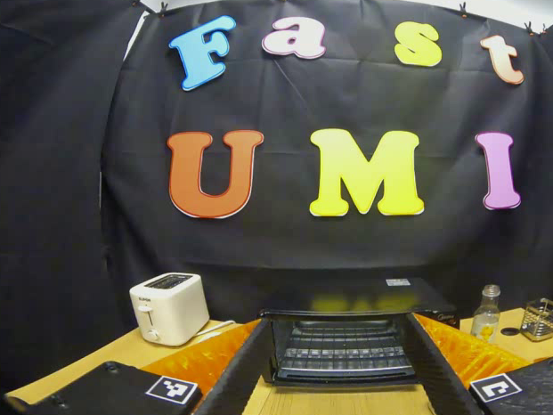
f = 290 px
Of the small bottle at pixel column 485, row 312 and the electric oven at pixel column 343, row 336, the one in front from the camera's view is the small bottle.
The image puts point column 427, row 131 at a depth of 30 in.
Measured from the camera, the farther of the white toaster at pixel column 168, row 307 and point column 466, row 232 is point column 466, row 232.
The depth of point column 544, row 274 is 26 in.
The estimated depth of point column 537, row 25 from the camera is 24 in.
